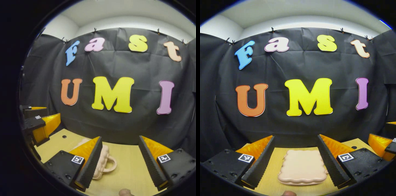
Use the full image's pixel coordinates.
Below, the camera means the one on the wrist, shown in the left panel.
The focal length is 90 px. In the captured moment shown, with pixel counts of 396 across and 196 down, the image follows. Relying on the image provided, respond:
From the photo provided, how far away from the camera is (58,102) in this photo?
1004 millimetres

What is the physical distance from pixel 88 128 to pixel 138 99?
1.884 ft

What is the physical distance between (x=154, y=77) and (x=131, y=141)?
2.239ft

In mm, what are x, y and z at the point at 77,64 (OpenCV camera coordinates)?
(-231, -406, 878)

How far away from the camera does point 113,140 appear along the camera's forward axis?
76.0 cm

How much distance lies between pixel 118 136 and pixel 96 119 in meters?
0.274

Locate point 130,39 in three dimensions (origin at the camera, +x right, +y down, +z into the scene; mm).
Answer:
(255, -652, 652)

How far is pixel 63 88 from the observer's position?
3.148 ft

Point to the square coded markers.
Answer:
[78,159]

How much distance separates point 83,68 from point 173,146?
4.344ft

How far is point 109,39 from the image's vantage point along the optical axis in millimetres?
732

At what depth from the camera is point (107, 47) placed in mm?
737

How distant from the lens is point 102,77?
759mm

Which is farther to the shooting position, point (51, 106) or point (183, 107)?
point (51, 106)

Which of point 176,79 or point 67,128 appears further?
point 67,128

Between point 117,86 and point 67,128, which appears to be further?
point 67,128

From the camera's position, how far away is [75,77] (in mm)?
893

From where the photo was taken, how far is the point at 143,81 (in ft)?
2.090
